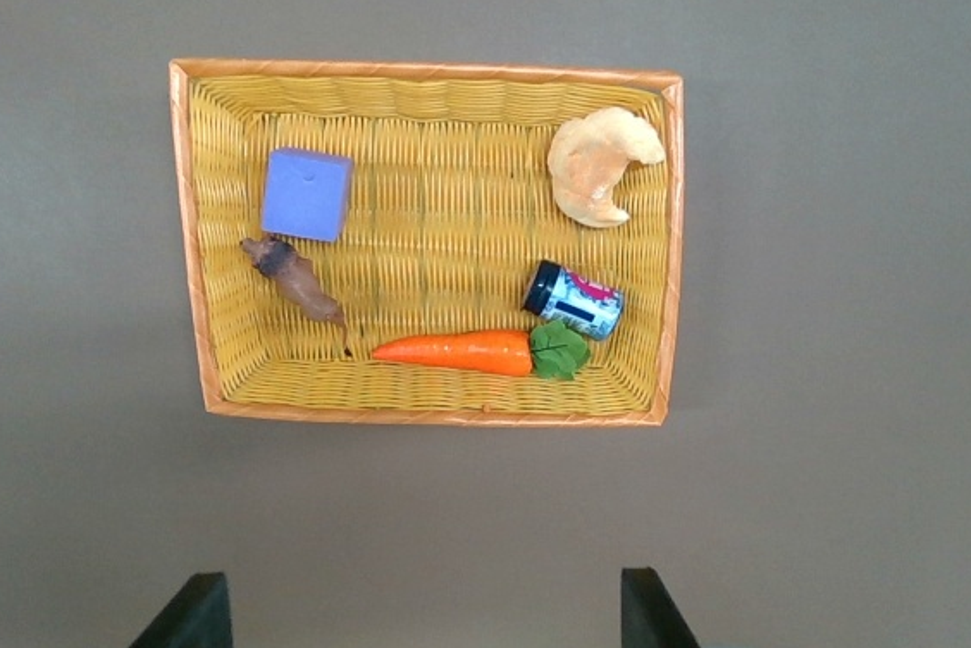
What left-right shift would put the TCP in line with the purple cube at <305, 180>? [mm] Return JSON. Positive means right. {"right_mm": -115}
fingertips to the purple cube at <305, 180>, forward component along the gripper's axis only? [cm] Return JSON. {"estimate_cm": 37.4}
